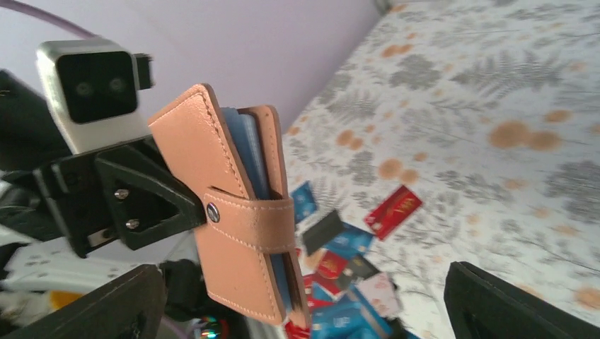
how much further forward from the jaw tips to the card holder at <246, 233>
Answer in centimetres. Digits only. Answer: 3.1
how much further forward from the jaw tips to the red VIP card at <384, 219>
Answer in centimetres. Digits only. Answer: 32.0
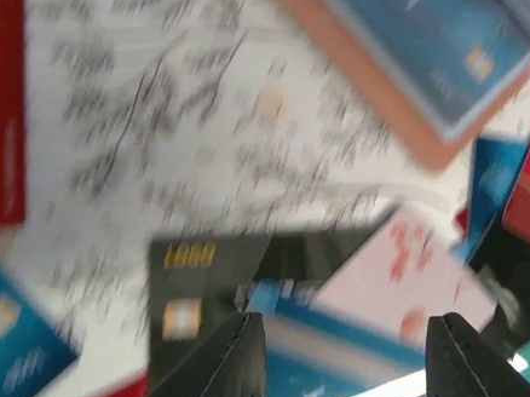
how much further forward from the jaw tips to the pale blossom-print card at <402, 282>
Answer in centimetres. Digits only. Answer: 8.1
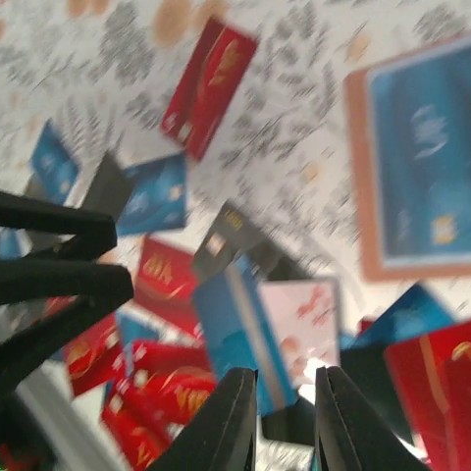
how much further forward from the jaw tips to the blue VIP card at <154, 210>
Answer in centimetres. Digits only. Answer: 20.8
